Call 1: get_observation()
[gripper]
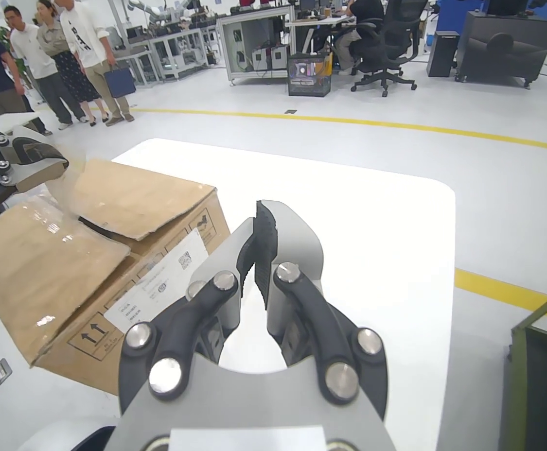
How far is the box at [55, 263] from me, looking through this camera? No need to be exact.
0.2 metres

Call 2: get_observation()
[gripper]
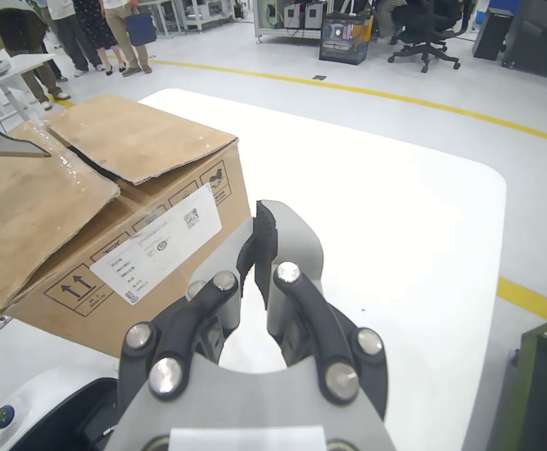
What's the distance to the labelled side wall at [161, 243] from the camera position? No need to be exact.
0.2 metres

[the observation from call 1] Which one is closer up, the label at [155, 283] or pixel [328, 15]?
The label at [155, 283]

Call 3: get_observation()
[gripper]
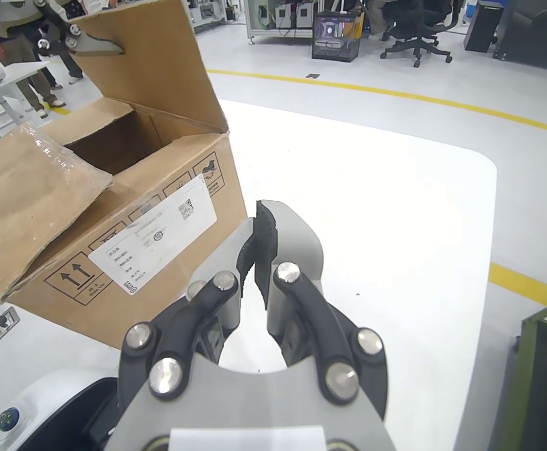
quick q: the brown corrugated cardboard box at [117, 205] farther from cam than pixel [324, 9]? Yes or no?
No

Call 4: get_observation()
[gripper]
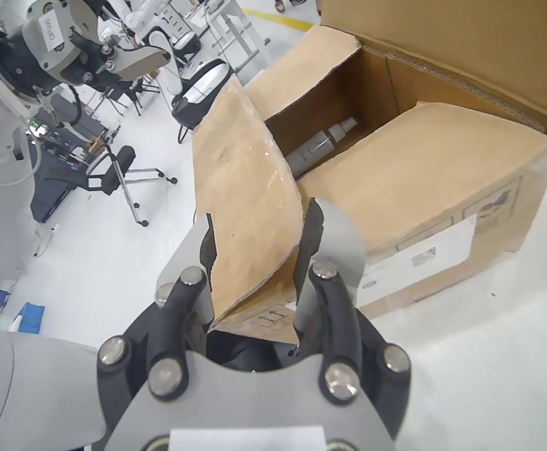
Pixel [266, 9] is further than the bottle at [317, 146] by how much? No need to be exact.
2.5 metres

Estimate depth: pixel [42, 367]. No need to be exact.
0.3 metres

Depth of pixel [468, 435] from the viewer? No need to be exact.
0.2 metres

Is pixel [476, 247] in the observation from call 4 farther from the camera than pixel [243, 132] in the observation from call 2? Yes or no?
No

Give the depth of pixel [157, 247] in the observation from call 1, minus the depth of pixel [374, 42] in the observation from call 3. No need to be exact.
-2.6 metres

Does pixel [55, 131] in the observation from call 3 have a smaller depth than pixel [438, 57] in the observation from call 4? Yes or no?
No

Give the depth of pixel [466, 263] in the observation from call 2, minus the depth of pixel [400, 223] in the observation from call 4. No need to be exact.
0.2 metres

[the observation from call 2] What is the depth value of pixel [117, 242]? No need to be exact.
0.2 metres

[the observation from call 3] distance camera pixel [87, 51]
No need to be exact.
0.2 metres

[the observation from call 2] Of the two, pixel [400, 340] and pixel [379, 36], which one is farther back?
Pixel [379, 36]

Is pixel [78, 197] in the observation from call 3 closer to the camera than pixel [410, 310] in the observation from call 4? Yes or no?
Yes

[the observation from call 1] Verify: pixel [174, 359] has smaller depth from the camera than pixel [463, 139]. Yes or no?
Yes

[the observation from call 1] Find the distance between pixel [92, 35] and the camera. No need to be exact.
2.3 metres

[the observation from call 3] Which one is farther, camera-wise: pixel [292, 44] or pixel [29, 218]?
Pixel [292, 44]

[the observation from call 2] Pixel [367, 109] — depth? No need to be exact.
1.8 metres

